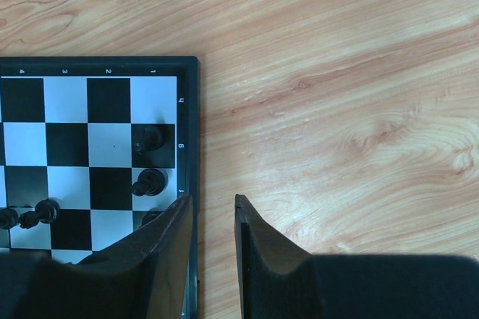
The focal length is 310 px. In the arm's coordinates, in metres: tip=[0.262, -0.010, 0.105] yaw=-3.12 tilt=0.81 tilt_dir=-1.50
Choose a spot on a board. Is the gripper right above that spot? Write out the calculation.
Board: pixel (32, 119)
Where the gripper would land: (223, 180)
Error right in the picture ~ -0.136 m
Error up in the picture ~ 0.045 m
Picture right, in the arm's axes = (cos(yaw), sin(yaw)) = (cos(-3.12), sin(-3.12)) = (-1.000, -0.022)
Picture up, in the arm's axes = (-sin(yaw), cos(yaw)) = (0.022, -1.000)
Move = error right * picture right + error up * picture up = -0.136 * (-1.000, -0.022) + 0.045 * (0.022, -1.000) = (0.137, -0.042) m
Target = tip + move = (0.262, -0.010) + (0.137, -0.042) = (0.399, -0.052) m
Length of the move = sqrt(0.137**2 + (-0.042)**2) = 0.143 m
Lined up (within 0.02 m)? 0.143 >= 0.02, so no
